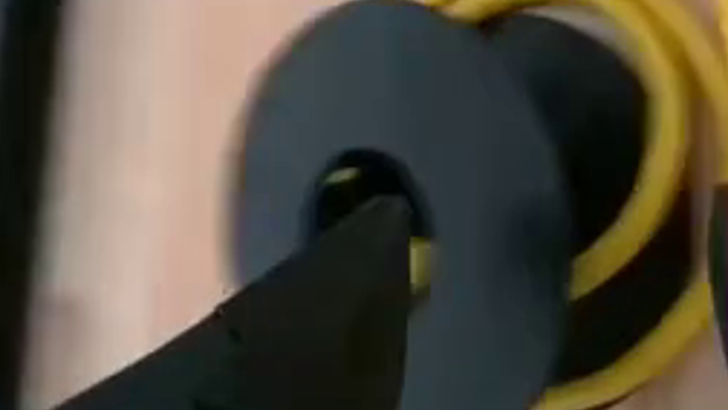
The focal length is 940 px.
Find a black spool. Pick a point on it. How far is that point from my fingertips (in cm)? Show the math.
Where the fingertips would meet: pixel (570, 236), depth ~ 11.0 cm
Black spool: pixel (481, 122), depth ~ 12.5 cm
Ahead = object depth - fingertip depth = 12.5 - 11.0 = 1.5 cm
Right of the fingertips ~ -1.1 cm
Down from the fingertips ~ -1.2 cm
Distance = sqrt(ahead**2 + right**2 + down**2) = sqrt(1.5**2 + (-1.1)**2 + (-1.2)**2) = 2.2 cm
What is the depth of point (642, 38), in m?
0.139
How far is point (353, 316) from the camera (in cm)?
7.3
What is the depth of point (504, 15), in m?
0.157
